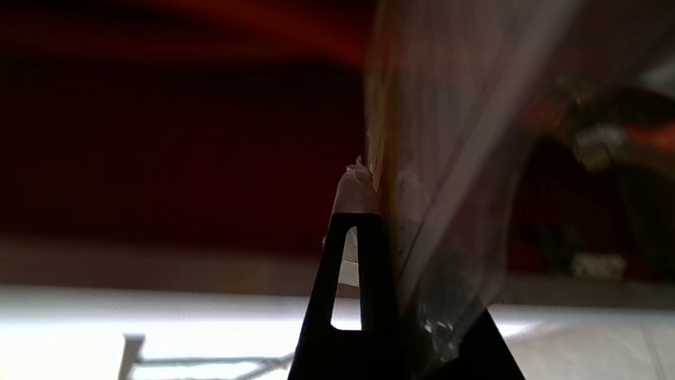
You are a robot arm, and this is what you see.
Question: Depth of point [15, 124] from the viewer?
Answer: 22 centimeters.

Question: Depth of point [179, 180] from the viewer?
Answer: 24 centimeters.

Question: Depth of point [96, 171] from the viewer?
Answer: 22 centimeters.

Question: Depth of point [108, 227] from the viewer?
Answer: 21 centimeters.

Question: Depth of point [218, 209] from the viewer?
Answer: 24 centimeters.

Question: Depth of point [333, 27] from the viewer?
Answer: 21 centimeters.

